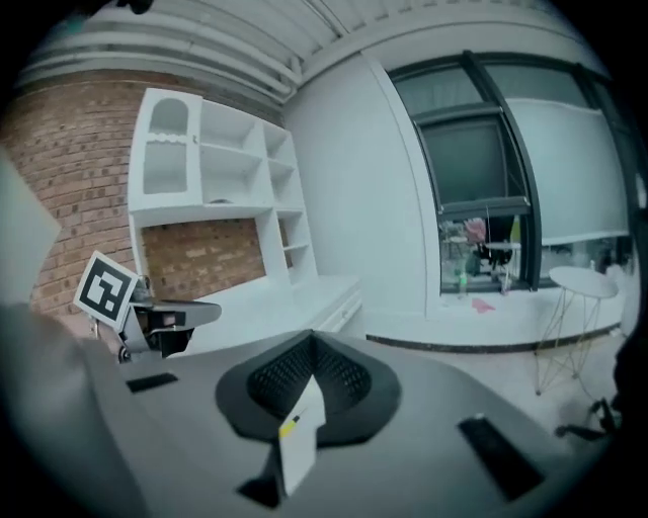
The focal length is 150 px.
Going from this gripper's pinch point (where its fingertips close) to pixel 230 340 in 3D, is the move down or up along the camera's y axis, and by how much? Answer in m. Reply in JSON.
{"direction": "down", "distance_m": 0.208}

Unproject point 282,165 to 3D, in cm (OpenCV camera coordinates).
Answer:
(-24.8, -62.7, 92.0)

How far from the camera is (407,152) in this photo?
2.715 ft

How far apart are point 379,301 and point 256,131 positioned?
4.973 ft

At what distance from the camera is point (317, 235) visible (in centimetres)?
135.5

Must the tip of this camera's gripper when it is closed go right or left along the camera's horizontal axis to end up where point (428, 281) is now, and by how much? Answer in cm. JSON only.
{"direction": "right", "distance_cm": 76.3}

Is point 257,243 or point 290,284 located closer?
point 290,284

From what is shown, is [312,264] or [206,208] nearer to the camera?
[206,208]

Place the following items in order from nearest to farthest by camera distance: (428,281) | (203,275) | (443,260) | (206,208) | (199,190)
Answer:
(199,190), (206,208), (203,275), (428,281), (443,260)

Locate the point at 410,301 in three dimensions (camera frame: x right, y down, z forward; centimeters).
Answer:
(68.0, 32.6, 102.9)

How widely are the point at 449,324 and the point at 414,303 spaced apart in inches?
12.08

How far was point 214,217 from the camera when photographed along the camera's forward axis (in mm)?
730

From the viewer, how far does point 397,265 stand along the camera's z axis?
1044 mm

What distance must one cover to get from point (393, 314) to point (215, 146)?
5.157 ft

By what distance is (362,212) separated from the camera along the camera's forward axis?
3.618ft

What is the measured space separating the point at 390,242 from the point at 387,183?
0.418 meters

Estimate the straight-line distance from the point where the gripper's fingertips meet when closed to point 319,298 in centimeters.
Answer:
59.6

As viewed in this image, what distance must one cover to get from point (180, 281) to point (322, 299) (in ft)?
2.497

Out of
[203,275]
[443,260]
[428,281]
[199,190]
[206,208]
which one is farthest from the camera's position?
[443,260]

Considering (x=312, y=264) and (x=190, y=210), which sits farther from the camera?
(x=312, y=264)

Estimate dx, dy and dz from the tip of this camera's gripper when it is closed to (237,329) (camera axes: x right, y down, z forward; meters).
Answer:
(-0.286, 0.199, 0.373)

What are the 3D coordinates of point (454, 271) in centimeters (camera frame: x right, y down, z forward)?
(110.0, 10.7, 101.9)

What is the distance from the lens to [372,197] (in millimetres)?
1040

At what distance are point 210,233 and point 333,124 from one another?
1.257m

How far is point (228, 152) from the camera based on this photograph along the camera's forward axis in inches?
24.69

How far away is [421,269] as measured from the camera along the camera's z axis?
0.951 metres

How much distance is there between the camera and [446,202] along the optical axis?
0.971 meters
